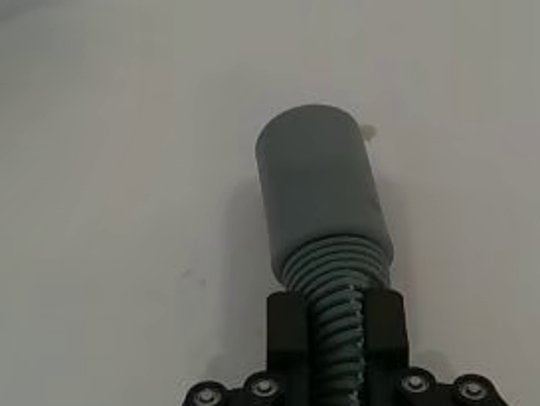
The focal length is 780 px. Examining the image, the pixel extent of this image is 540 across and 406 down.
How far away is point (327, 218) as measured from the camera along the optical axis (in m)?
0.172

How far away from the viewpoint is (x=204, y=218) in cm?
19.1

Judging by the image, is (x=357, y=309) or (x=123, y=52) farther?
(x=123, y=52)

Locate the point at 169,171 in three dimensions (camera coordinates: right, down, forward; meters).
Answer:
(-0.026, -0.008, 0.200)

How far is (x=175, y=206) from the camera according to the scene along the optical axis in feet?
0.637

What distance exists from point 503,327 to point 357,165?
1.94 inches

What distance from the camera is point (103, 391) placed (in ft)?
0.558

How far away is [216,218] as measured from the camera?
191mm

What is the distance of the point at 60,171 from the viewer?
0.204 metres

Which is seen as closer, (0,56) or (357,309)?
(357,309)

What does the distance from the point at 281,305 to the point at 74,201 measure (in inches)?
2.61

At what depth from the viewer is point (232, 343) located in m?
0.173

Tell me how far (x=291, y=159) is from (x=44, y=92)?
8.0 centimetres

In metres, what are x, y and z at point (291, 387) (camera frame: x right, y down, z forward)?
(0.004, 0.036, 0.152)

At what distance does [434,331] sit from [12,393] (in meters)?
0.094

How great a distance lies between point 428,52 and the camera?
21.3 cm

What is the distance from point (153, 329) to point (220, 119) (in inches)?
2.39

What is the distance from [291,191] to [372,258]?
24 millimetres

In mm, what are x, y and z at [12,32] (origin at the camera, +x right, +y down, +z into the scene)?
(-76, -50, 233)

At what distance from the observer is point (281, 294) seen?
166 mm

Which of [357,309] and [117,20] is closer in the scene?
[357,309]
